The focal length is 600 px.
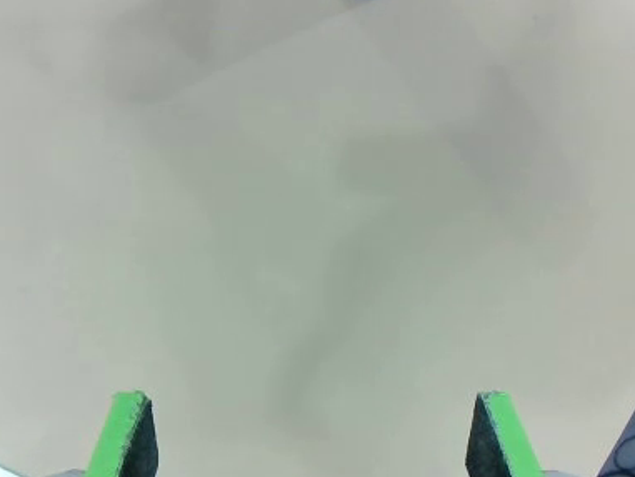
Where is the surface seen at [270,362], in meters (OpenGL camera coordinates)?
(-0.027, -0.073, -0.348)

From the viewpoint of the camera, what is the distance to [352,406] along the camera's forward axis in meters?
0.36

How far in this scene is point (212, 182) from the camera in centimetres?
33.2

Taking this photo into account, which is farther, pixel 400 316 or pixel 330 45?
pixel 400 316

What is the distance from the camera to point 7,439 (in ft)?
1.14

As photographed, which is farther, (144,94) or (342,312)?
(342,312)

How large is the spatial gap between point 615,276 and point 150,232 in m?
0.29

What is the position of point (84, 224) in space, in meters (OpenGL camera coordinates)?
(-0.134, 0.009, -0.331)

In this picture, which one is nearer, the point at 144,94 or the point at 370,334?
the point at 144,94

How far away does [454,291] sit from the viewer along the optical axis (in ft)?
1.15

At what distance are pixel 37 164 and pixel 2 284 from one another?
0.08m

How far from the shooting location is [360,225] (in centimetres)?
34.0

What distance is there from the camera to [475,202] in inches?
13.48

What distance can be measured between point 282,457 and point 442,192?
0.617 ft

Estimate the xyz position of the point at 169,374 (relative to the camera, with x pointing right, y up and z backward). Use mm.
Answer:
(-88, -80, -346)

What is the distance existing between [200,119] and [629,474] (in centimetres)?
150.3

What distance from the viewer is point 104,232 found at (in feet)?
1.09

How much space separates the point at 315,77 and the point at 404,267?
0.12 meters

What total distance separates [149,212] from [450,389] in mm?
209

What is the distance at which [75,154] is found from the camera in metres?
0.33

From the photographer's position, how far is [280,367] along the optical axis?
349 mm
